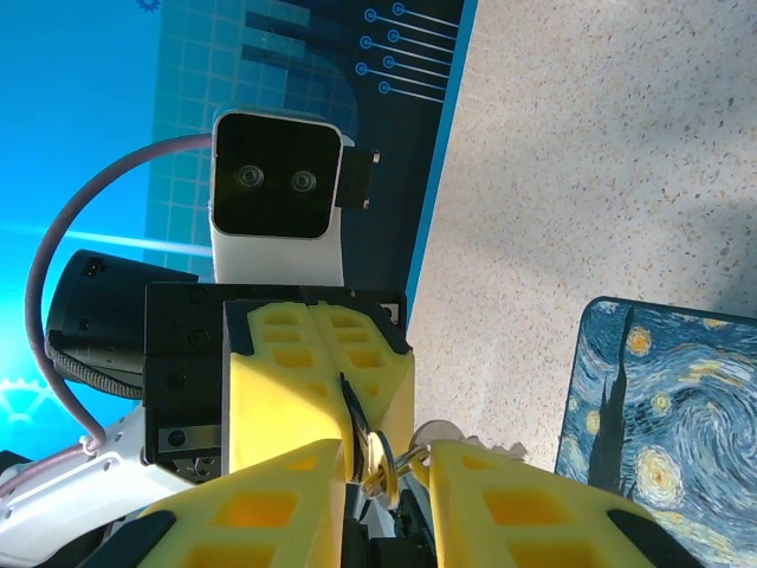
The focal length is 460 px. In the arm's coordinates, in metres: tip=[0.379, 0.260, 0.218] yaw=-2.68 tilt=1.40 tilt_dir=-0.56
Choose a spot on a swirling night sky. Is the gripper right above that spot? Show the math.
Swirling night sky: pixel (690, 407)
Spot straight below the gripper: (387, 460)
Offset right in the image: about -0.035 m, after correcting for the viewing angle (in raw pixels, the point is right of the landing spot)
Offset up in the image: about 0.032 m
Image right, in the arm's axes = (cos(yaw), sin(yaw)) = (cos(-2.68), sin(-2.68)) = (-0.895, -0.445)
Image up, in the arm's axes = (-sin(yaw), cos(yaw)) = (0.445, -0.895)
Move = offset right * image right + offset up * image up = -0.035 * (-0.895, -0.445) + 0.032 * (0.445, -0.895) = (0.046, -0.013) m
New position = tip + move = (0.379, 0.260) + (0.046, -0.013) = (0.425, 0.247) m
Distance to move = sqrt(0.046^2 + (-0.013)^2) = 0.048 m
Lined up (within 0.02 m)? 0.048 >= 0.02, so no
